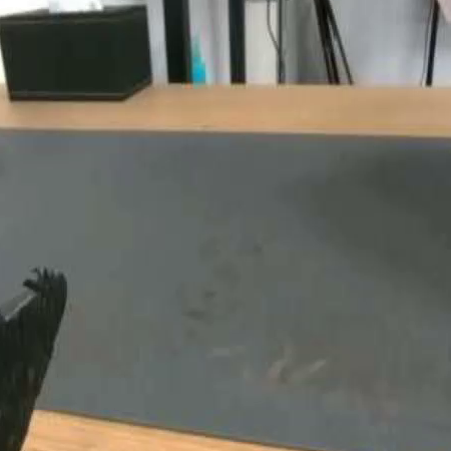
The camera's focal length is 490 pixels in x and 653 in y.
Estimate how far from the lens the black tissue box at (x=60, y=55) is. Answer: Maybe 737 mm.
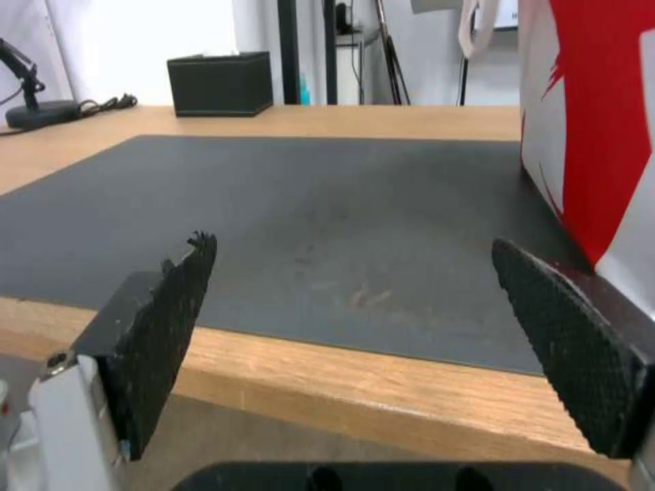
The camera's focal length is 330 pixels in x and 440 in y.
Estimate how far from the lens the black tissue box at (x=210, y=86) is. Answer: Maybe 736 mm.
